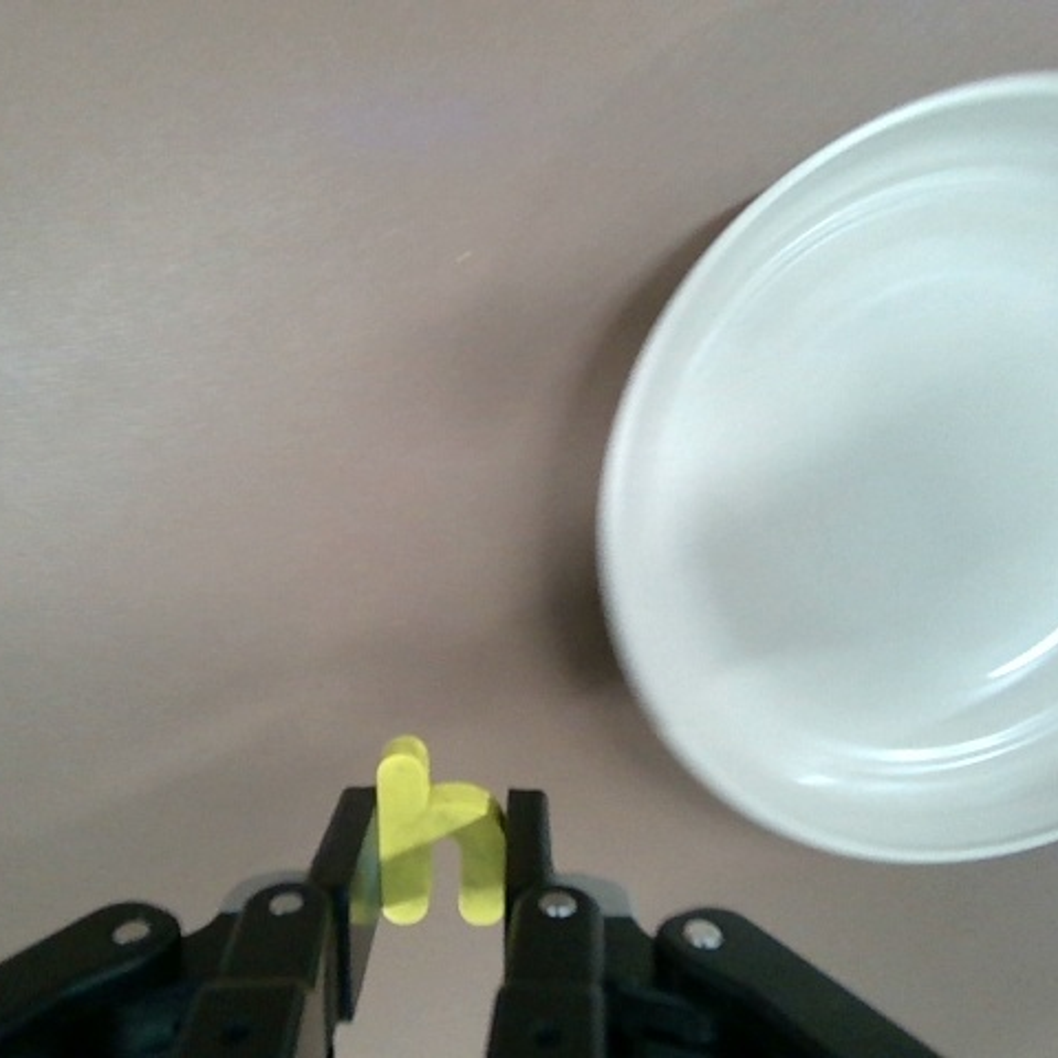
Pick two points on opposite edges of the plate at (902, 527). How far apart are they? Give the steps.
True size ≈ 19.2 cm
Edges: (901, 109), (901, 860)
Apparent size = 860 - 109 = 751 px
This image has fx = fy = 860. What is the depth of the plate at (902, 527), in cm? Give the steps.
Distance from the camera = focal length · true size / apparent size = 860 · 19.2 / 751 = 22.0 cm
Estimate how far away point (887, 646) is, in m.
0.239
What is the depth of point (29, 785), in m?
0.242
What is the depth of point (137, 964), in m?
0.104
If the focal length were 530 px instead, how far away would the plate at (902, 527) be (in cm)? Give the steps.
Distance from the camera = focal length · true size / apparent size = 530 · 19.2 / 751 = 13.5 cm
